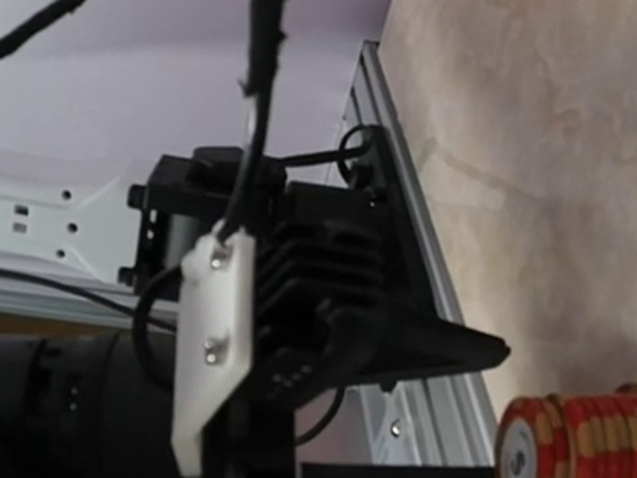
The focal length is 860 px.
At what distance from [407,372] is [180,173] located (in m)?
0.218

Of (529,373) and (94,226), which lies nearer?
(529,373)

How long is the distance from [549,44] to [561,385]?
14.0cm

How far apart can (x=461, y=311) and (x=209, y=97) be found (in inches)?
15.59

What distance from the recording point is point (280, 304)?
194 millimetres

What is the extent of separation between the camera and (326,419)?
0.581 metres

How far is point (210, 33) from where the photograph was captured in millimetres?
686

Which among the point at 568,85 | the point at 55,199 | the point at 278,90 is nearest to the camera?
the point at 568,85

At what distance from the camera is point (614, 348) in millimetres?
267

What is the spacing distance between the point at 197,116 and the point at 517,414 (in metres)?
0.544

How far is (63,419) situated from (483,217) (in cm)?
21.3

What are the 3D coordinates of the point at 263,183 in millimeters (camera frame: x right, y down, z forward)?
(-31, -31, 491)

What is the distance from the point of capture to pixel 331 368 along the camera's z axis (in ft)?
0.657

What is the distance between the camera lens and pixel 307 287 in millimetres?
191

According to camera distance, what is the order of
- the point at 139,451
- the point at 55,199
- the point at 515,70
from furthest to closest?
the point at 55,199 → the point at 515,70 → the point at 139,451

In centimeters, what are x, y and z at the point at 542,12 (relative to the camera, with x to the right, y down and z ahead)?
(9.5, -9.6, 35.2)

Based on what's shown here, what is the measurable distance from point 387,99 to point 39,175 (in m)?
0.246

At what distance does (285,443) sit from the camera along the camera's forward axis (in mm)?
255

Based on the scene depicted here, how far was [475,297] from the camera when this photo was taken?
0.391 metres

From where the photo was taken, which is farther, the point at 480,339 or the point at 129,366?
the point at 480,339

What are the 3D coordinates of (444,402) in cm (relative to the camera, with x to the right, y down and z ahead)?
(6.0, 7.9, 41.1)

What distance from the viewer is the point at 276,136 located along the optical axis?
0.769 metres

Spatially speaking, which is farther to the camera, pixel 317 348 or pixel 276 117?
pixel 276 117
